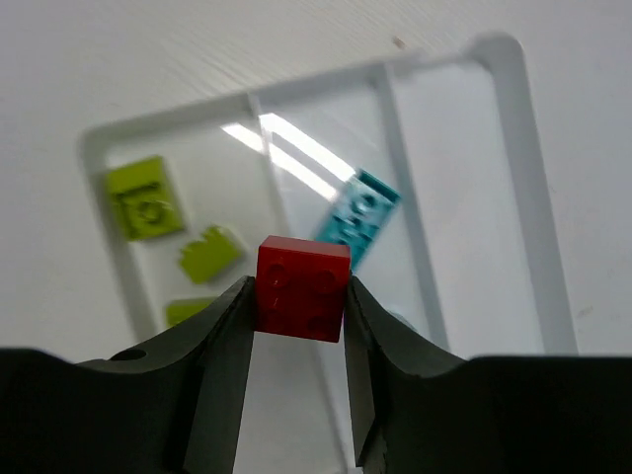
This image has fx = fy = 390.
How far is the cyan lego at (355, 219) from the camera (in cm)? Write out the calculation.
Actual size: about 3.4 cm
Edge pixels: (332, 205), (379, 233)
Apparent size = sqrt((379 - 332)^2 + (233 - 205)^2) = 55 px
Distance from the camera = focal length * actual size / apparent size = 390 * 3.4 / 55 = 24.1 cm
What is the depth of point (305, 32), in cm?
25.0
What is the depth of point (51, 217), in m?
0.25
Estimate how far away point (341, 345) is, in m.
0.27
